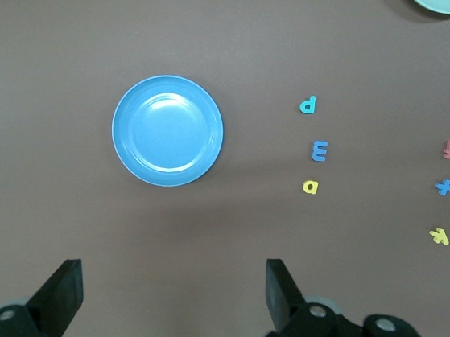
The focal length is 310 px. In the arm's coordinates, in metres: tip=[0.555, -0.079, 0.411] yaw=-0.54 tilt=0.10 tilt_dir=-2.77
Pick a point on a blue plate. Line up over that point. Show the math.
Blue plate: at (167, 129)
Where the gripper would land: (203, 144)
Error right in the picture ≈ -0.065 m
Error up in the picture ≈ 0.029 m
Picture right, in the arm's axes = (cos(yaw), sin(yaw)) = (cos(-0.54), sin(-0.54)) = (0.858, -0.514)
Picture up, in the arm's axes = (-sin(yaw), cos(yaw)) = (0.514, 0.858)
Move = error right × picture right + error up × picture up = -0.065 × (0.858, -0.514) + 0.029 × (0.514, 0.858) = (-0.041, 0.058) m
New position = tip + move = (0.555, -0.079) + (-0.041, 0.058) = (0.514, -0.021) m
Distance to move = √((-0.041)² + 0.058²) = 0.071 m
Lined up to begin with (within 0.02 m)? 0.071 ≥ 0.02, so no
